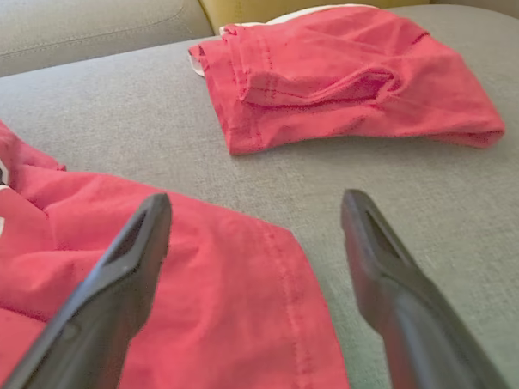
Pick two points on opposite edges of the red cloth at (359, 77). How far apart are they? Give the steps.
Real span ≈ 16.0 cm
Edge pixels: (206, 82), (472, 74)
Span in pixels = √((472 - 206)² + (82 - 74)²) = 266 px
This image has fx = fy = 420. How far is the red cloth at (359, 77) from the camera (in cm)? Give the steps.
Depth = focal length · real span / span in pixels = 420 · 16.0 / 266 = 25.3 cm
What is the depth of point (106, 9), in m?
0.60
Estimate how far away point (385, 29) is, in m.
0.30
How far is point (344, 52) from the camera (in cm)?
26.9
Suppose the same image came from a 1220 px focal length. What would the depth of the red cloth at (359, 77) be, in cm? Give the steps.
Depth = focal length · real span / span in pixels = 1220 · 16.0 / 266 = 73.4 cm
